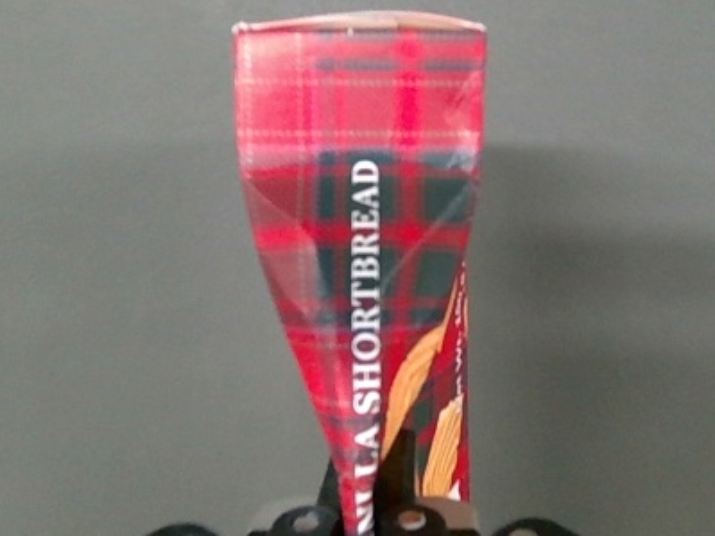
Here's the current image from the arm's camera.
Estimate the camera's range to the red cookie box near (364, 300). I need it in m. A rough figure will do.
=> 0.12 meters
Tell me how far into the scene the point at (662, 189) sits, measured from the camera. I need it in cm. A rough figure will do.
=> 33 centimeters
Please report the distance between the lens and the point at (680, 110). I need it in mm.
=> 323 millimeters
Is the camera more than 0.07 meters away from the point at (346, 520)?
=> yes
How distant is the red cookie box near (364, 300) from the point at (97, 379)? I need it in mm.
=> 318 millimeters
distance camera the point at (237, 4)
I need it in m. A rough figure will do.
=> 0.34 meters
